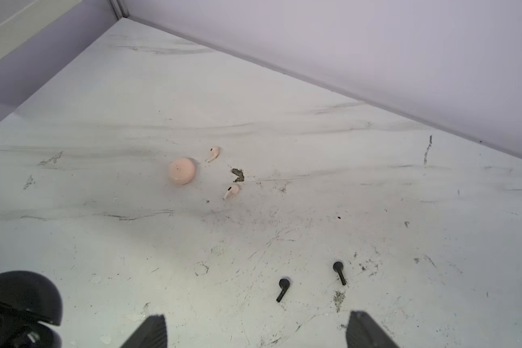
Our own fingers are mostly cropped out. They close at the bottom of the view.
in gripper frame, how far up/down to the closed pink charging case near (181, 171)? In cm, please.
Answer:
12.9 cm down
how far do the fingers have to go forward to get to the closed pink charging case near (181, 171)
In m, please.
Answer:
0.380 m
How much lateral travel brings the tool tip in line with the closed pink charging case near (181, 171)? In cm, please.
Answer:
13.6 cm to the left
